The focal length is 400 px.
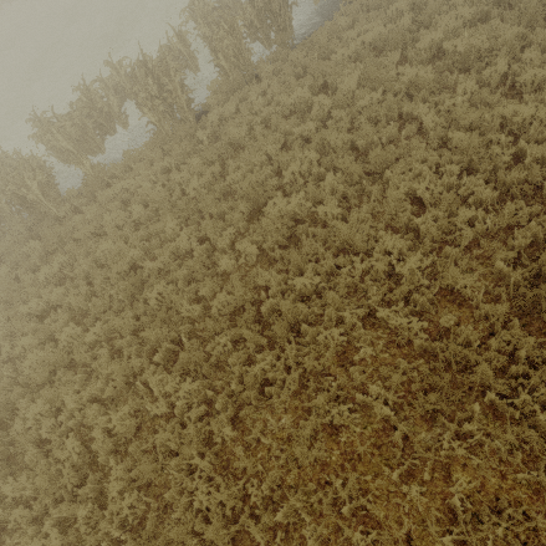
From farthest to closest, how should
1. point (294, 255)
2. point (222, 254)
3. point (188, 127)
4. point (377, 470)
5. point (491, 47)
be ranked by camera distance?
point (188, 127)
point (491, 47)
point (222, 254)
point (294, 255)
point (377, 470)

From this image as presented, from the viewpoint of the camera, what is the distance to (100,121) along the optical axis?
13.2 m

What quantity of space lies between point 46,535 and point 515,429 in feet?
26.8

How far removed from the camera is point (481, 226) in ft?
24.8

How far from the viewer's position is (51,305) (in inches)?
393

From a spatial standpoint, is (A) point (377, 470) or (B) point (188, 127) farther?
(B) point (188, 127)

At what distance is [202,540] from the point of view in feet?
20.7

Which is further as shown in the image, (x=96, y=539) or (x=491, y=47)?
(x=491, y=47)

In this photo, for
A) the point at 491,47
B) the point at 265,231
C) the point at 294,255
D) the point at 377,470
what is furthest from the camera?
the point at 491,47

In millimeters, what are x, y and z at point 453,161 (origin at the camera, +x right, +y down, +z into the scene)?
(3538, -2229, 8529)

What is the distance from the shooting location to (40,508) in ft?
23.2

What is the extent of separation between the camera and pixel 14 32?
2593cm

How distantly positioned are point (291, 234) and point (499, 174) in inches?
158

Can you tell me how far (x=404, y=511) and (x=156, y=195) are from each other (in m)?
8.61

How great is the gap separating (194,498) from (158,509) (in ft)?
3.01

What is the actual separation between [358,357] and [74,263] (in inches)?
315

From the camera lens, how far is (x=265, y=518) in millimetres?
6028

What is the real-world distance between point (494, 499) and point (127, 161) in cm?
1169

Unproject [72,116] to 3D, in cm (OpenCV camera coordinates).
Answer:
(-657, -511, 1240)

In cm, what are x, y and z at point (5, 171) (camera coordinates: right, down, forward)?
(-858, -327, 1187)

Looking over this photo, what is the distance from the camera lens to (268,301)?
25.7 ft

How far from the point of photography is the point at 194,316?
8.33 meters

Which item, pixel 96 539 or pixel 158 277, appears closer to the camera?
pixel 96 539
